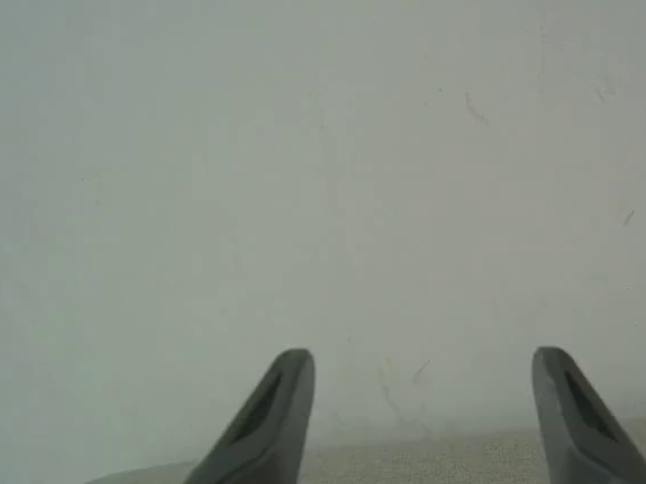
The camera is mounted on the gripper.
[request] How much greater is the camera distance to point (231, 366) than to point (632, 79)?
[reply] 178 millimeters
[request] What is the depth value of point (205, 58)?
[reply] 499 millimeters
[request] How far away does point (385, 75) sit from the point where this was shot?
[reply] 462 millimeters
